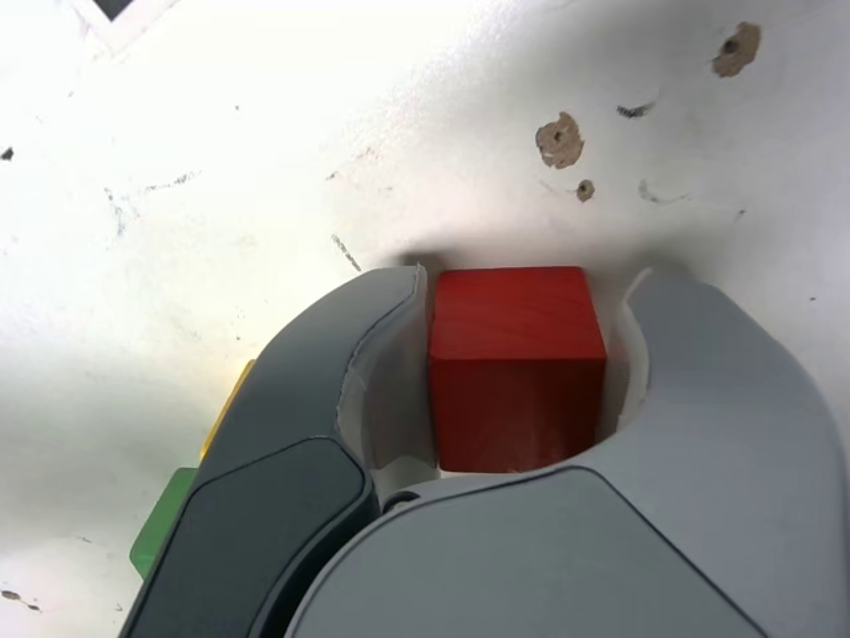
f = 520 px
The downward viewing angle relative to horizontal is 54 degrees.
